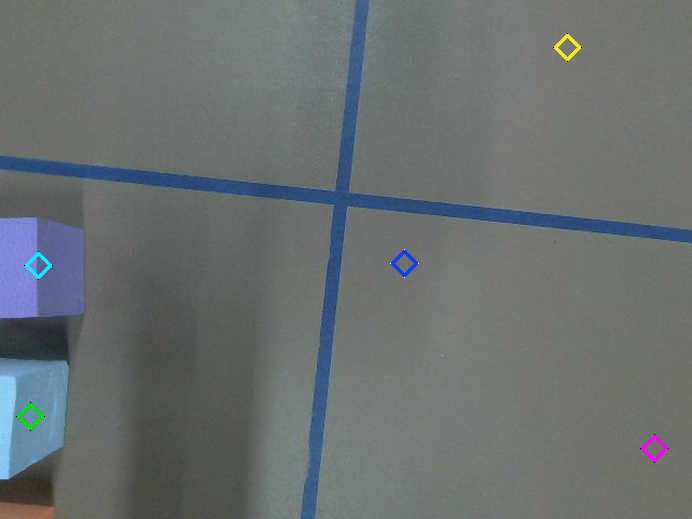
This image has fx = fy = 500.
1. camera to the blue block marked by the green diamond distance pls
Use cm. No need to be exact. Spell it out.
thirty-one centimetres
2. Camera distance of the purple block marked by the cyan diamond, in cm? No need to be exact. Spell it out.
thirty centimetres
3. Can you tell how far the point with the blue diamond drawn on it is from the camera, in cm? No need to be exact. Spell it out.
thirty-eight centimetres
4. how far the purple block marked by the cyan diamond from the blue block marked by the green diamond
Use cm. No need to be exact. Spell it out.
ten centimetres
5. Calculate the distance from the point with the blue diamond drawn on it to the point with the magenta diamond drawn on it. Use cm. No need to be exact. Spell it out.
twenty-four centimetres
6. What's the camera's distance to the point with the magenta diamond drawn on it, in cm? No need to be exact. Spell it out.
thirty-eight centimetres
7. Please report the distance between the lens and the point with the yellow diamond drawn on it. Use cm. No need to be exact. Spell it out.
thirty-nine centimetres
